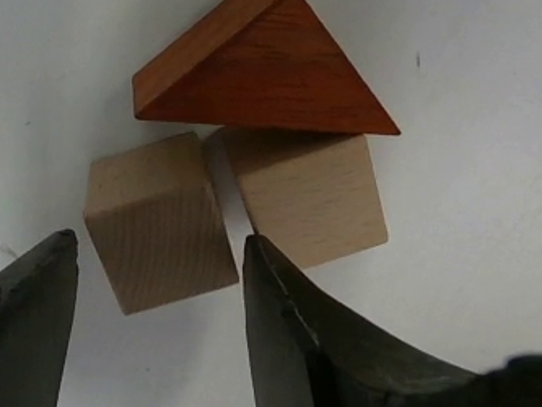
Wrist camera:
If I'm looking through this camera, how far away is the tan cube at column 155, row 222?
144 millimeters from the camera.
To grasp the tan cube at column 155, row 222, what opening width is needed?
29 millimeters wide.
